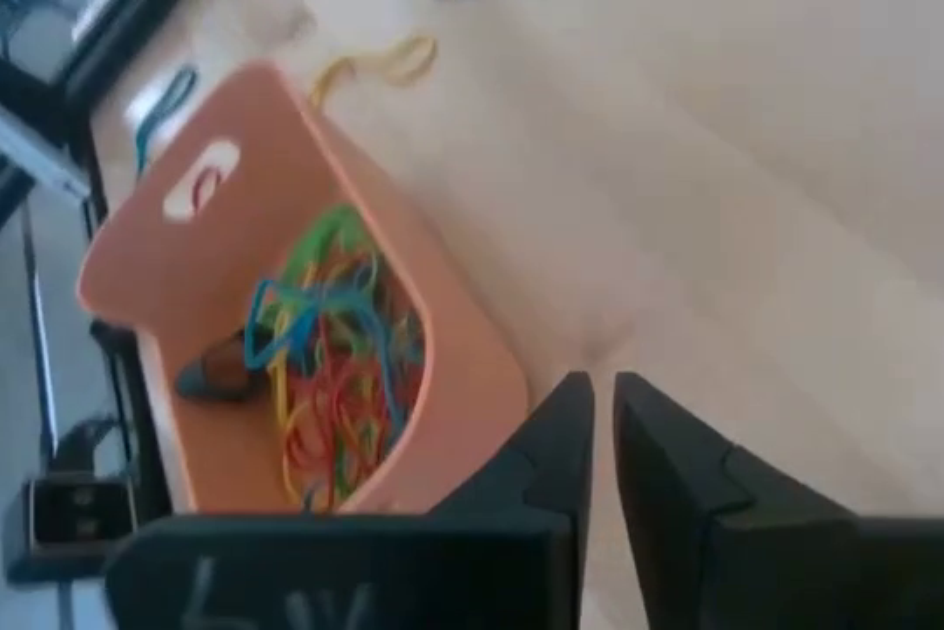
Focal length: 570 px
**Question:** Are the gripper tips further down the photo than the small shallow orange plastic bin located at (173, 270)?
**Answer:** yes

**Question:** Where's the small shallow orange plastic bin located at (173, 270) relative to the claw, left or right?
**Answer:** left

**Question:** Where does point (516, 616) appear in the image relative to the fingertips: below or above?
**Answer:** below

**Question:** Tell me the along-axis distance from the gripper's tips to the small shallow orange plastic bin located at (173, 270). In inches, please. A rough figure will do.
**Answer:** 7

